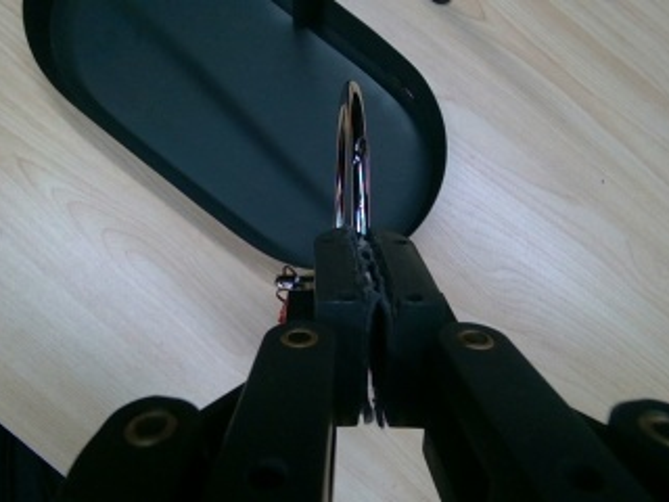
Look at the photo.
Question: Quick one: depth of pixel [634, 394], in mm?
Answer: The depth is 321 millimetres.

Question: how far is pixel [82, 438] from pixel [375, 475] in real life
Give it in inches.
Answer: ~7.7 inches

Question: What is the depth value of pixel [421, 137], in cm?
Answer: It's roughly 31.5 centimetres from the lens.

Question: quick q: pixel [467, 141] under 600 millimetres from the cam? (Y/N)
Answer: Y.

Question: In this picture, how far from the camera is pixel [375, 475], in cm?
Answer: It's roughly 30.4 centimetres from the lens.

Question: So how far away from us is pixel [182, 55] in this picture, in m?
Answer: Close to 0.308 metres.

